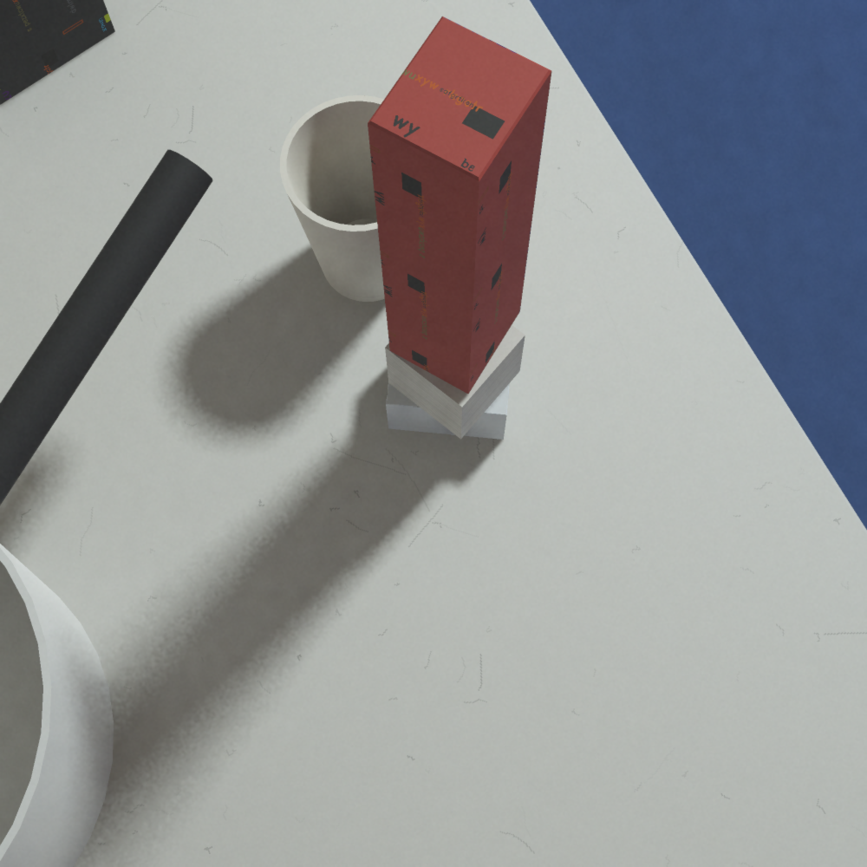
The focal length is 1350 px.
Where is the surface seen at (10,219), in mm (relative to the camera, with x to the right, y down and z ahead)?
(-219, -111, 702)

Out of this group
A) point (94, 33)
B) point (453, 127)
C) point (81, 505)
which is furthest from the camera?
point (94, 33)

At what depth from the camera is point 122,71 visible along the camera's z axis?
2.396 ft

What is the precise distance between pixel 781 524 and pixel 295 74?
347 millimetres

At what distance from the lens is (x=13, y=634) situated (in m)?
0.628

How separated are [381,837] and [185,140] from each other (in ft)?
1.211

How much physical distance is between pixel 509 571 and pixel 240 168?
0.256 meters

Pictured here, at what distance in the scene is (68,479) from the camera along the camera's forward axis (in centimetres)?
65.6

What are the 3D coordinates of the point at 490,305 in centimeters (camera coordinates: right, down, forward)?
(2.2, -5.0, 52.6)

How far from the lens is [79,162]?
712mm

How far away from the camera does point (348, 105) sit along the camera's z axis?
614 mm

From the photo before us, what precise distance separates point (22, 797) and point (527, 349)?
12.45 inches

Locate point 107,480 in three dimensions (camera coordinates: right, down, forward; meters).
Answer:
(-0.158, 0.023, 0.656)

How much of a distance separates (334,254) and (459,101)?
216 mm

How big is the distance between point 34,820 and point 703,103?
73.6cm

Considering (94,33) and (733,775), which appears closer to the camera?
(733,775)

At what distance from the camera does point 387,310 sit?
549mm

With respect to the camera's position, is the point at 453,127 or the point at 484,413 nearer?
the point at 453,127

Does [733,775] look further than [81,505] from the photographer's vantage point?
No

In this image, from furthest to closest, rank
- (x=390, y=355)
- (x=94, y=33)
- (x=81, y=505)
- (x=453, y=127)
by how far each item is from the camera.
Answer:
1. (x=94, y=33)
2. (x=81, y=505)
3. (x=390, y=355)
4. (x=453, y=127)

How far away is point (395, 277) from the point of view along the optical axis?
51.2cm

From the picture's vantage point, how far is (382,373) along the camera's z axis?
673 mm

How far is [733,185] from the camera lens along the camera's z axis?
103.6cm
